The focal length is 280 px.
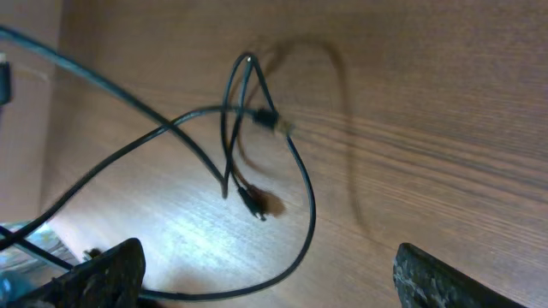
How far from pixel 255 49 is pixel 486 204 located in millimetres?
283

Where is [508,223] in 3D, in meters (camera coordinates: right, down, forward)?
(0.174, 0.052, 0.202)

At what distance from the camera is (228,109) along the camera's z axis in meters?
0.366

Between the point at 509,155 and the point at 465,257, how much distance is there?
0.085 meters

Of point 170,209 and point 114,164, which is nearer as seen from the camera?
point 170,209

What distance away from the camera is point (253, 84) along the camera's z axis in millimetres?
343

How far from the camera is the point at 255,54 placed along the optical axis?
344 mm

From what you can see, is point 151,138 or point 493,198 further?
point 151,138

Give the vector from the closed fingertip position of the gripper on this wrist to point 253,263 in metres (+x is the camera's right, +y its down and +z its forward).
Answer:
(-0.022, 0.098, 0.242)

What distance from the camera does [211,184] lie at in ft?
1.252

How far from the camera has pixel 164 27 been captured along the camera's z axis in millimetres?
455

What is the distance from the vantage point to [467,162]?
21.7 centimetres

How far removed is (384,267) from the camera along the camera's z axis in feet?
0.823

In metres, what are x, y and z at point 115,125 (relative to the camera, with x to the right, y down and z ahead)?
(-0.305, -0.055, 0.539)

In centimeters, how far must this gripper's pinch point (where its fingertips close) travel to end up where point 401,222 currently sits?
19.0

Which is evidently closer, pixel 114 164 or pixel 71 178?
pixel 114 164

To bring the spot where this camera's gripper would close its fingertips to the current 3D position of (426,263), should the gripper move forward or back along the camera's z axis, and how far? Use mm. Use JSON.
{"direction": "back", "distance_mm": 18}

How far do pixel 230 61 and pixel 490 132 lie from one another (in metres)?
0.291

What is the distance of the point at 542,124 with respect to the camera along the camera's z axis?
19.3cm

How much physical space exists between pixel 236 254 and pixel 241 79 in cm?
22.3

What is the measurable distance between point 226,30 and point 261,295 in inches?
13.45

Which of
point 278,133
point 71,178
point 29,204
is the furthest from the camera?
point 29,204

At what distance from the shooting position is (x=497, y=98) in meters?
0.207

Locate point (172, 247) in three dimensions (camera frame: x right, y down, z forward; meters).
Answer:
(-0.153, 0.145, 0.427)

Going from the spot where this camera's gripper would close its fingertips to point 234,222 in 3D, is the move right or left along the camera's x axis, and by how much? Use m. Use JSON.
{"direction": "left", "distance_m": 0.048}

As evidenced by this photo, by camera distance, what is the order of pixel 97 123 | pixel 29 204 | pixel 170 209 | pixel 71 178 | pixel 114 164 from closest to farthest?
pixel 170 209 → pixel 114 164 → pixel 97 123 → pixel 71 178 → pixel 29 204

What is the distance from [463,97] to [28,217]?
1030 mm
